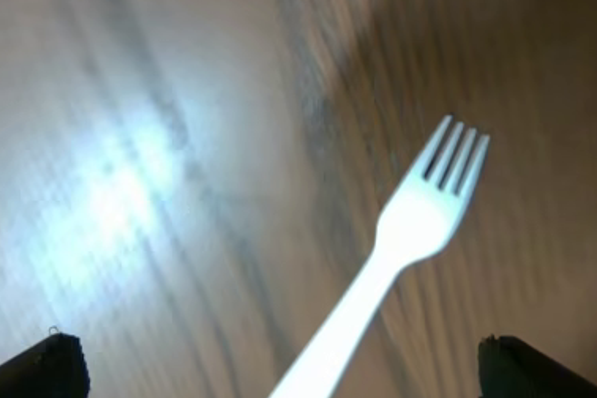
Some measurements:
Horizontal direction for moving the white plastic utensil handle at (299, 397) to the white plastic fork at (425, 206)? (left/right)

right

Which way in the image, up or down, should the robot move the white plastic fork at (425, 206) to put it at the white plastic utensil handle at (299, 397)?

down

